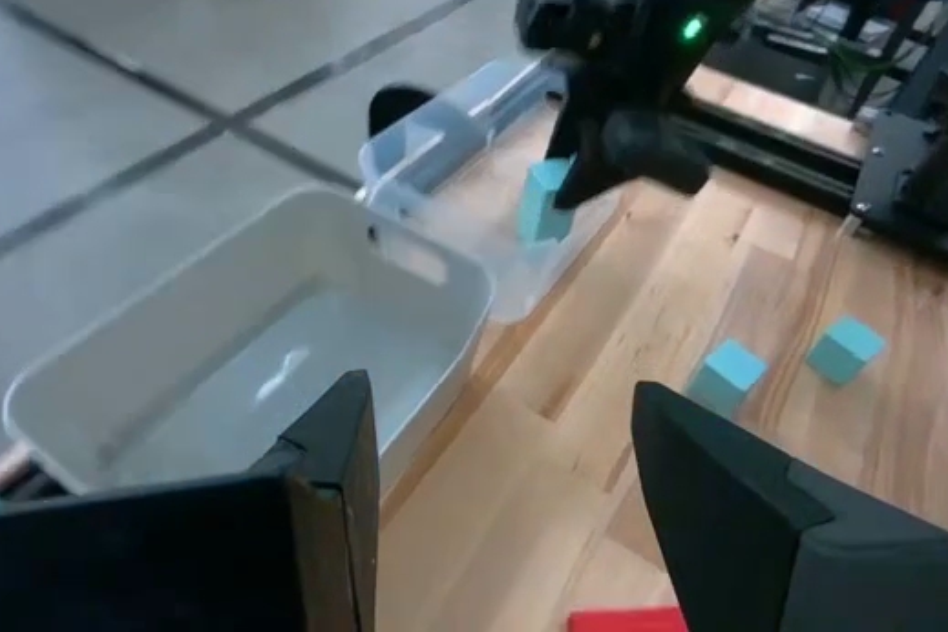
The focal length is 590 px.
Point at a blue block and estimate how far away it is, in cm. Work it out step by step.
Pixel: (848, 347)
Edges: (822, 374), (866, 327)
Span in pixels = √((866 - 822)² + (374 - 327)²) = 64 px
Actual span ≈ 4.0 cm
Depth = focal length × actual span / span in pixels = 590 × 4.0 / 64 = 36.9 cm
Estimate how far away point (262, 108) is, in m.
2.002
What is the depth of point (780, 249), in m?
0.478
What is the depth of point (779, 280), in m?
0.453
